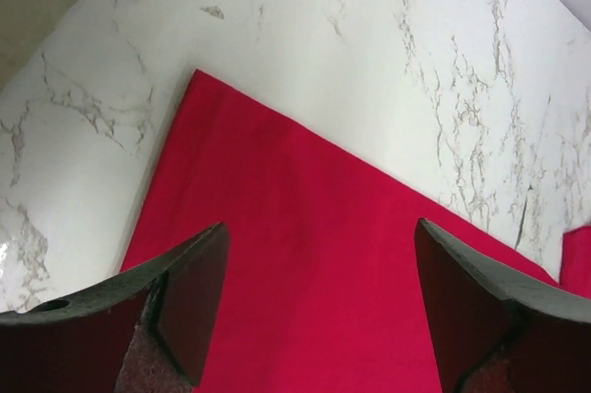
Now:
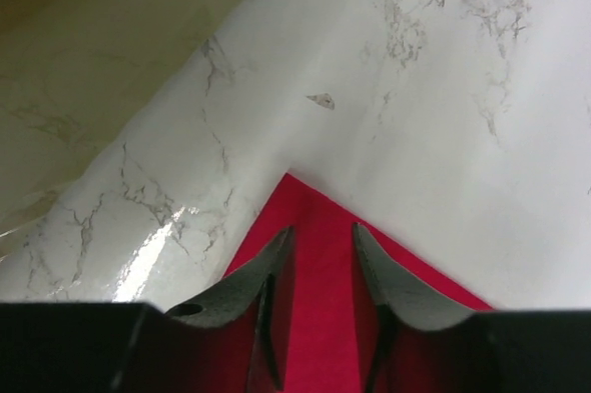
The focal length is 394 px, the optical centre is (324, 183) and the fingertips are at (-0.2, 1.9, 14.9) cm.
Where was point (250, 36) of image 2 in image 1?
out of view
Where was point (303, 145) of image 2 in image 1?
[205, 47]
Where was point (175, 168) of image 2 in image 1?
[97, 73]
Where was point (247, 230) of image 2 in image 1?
[171, 122]
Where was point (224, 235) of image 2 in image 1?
[152, 128]
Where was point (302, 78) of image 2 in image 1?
out of view
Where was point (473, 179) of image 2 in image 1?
[333, 67]
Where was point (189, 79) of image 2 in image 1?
out of view
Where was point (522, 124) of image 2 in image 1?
[356, 27]
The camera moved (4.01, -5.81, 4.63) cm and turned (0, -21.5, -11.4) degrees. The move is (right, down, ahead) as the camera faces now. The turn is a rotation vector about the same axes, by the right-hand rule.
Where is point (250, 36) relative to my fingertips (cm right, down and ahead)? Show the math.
In image 1: out of view, so can't triangulate
Depth by eye ~ 15.8 cm
Right of the camera = (x - centre x) * depth / focal length = (250 - 324) * 15.8 / 394 = -3.0 cm
Down from the camera = (y - centre y) * depth / focal length = (36 - 183) * 15.8 / 394 = -5.9 cm
Offset = (right, down, depth) - fingertips = (-3.0, -5.9, 15.8) - (-0.2, 1.9, 14.9) = (-2.8, -7.8, 0.9) cm
If I closed now, would that point be between the fingertips? no
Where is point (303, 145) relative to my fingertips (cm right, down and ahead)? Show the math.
In image 1: (205, 47)
Lens distortion: small
Without the rotation = (205, 47) rotated by (0, 21.5, 11.4) degrees = (384, 45)
Shift in y = 45 - 145 = -100 px
Pixels from centre = 45 - 183 = -138 px
Depth = (focal length * move down - pixels from centre * move ahead) / shift = (394 * (-5.81) - (-138) * 4.63) / (-100) = (-2289.14 - (-638.94)) / (-100) = -1650.2 / (-100) = 16.5 cm
Right of the camera = (x - centre x) * depth / focal length = (303 - 324) * 16.5 / 394 = -0.9 cm
Down from the camera = (y - centre y) * depth / focal length = (145 - 183) * 16.5 / 394 = -1.6 cm
Offset = (right, down, depth) - fingertips = (-0.9, -1.6, 16.5) - (-0.2, 1.9, 14.9) = (-0.7, -3.5, 1.6) cm
If I closed now, would that point be between the fingertips? no
